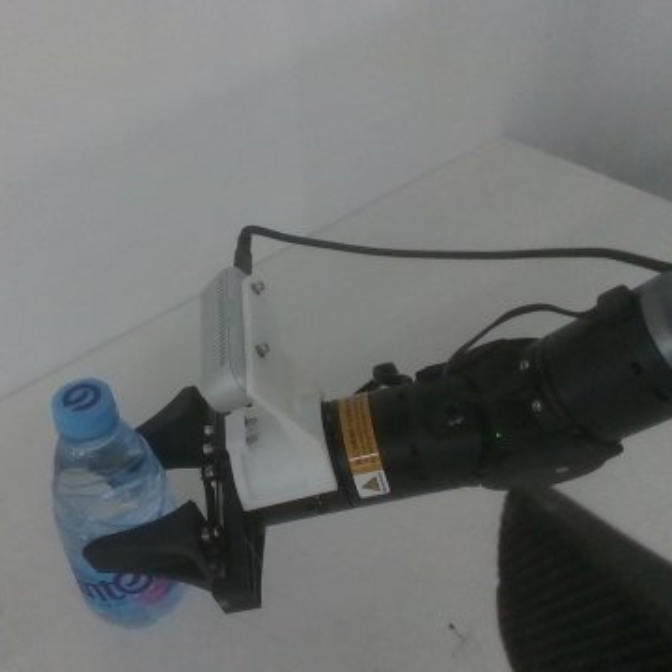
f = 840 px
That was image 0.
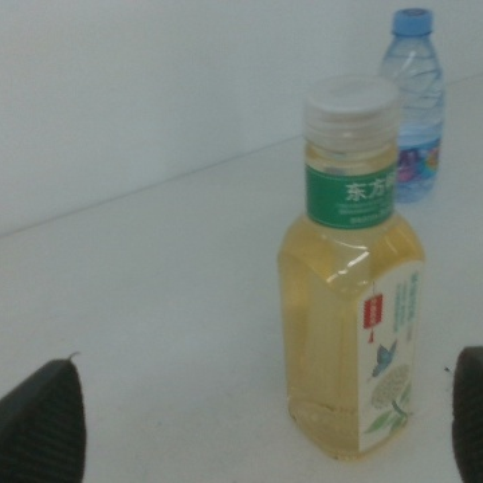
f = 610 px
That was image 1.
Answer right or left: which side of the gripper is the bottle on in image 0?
Left.

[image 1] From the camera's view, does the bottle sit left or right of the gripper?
Right.

